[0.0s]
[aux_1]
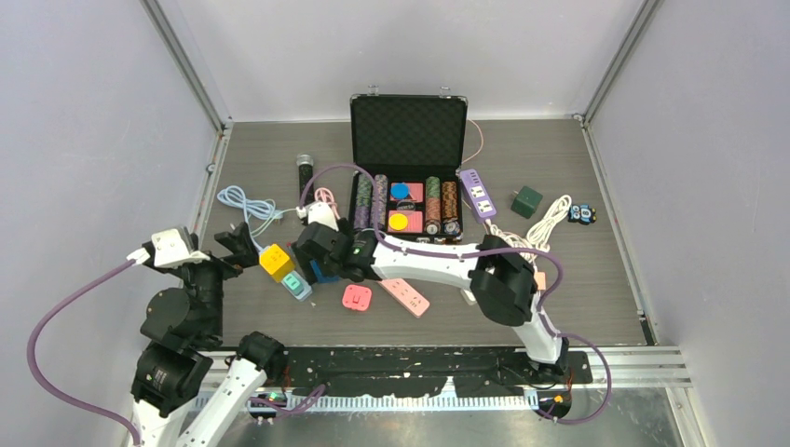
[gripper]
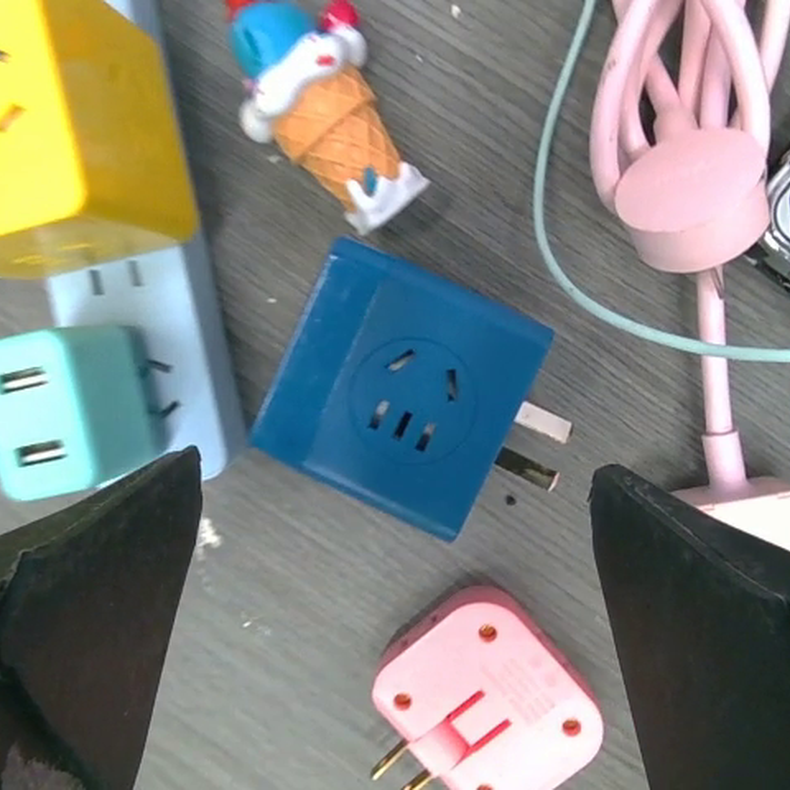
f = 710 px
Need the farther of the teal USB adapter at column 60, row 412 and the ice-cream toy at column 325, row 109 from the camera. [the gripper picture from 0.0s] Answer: The more distant is the ice-cream toy.
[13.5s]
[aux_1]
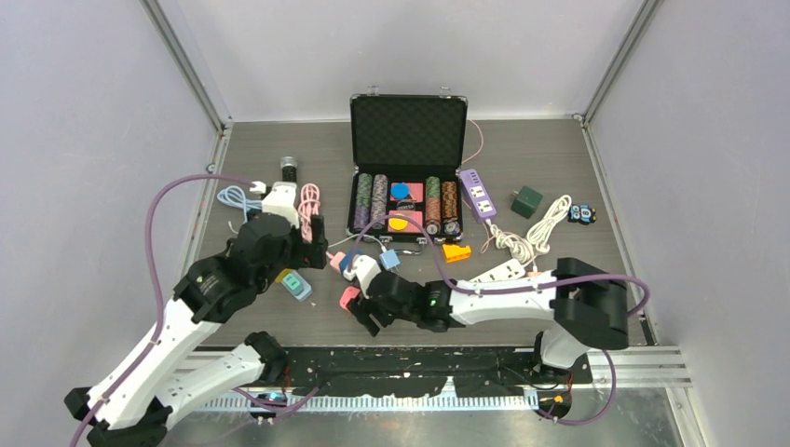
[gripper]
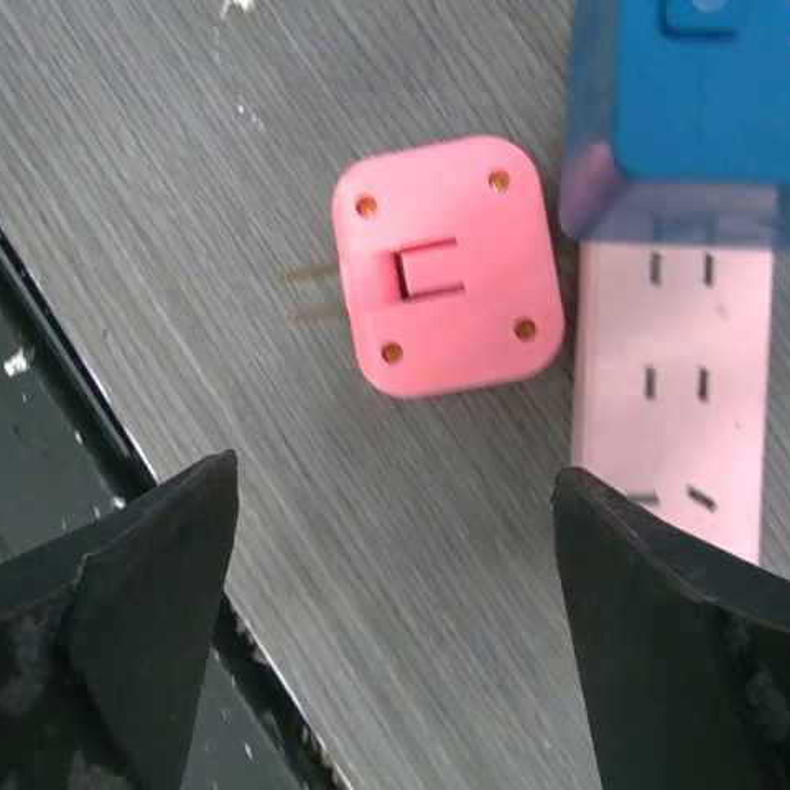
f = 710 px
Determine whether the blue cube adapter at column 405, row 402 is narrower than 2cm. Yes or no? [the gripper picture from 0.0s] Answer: No
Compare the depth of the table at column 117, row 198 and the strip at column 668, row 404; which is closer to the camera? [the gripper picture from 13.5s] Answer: Closer: the strip
